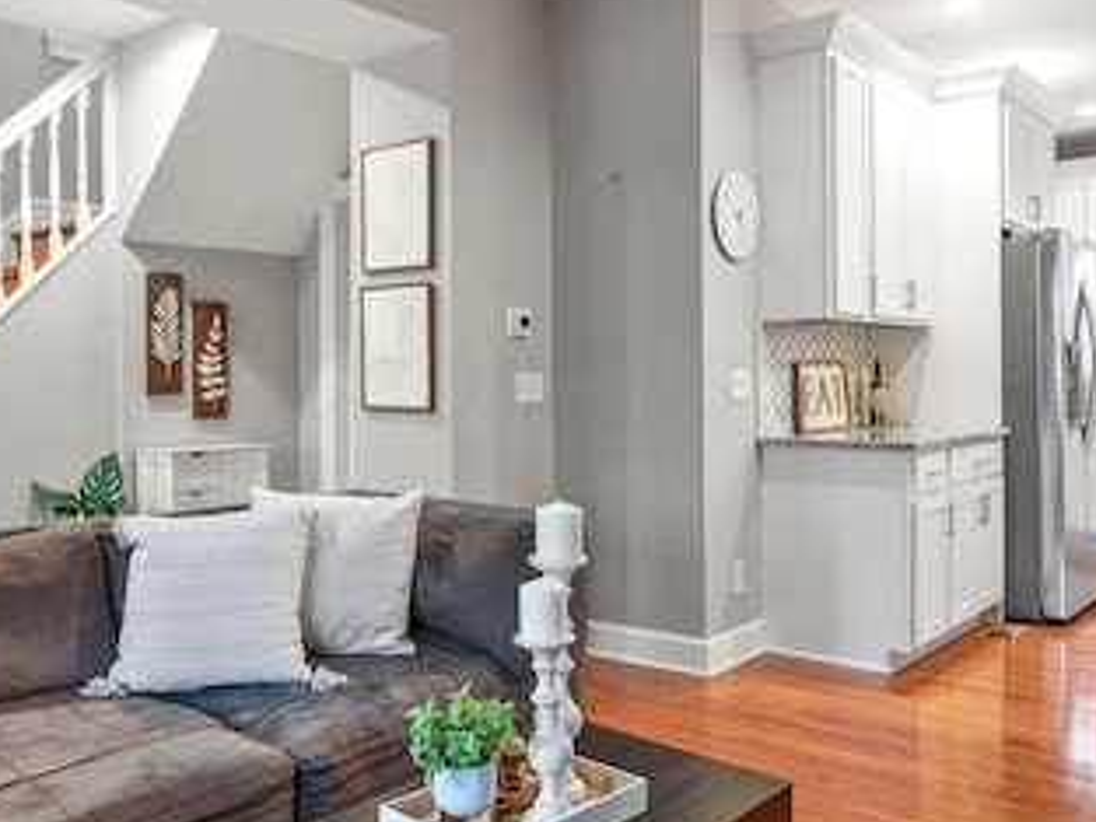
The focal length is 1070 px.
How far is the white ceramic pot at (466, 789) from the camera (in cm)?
163.2
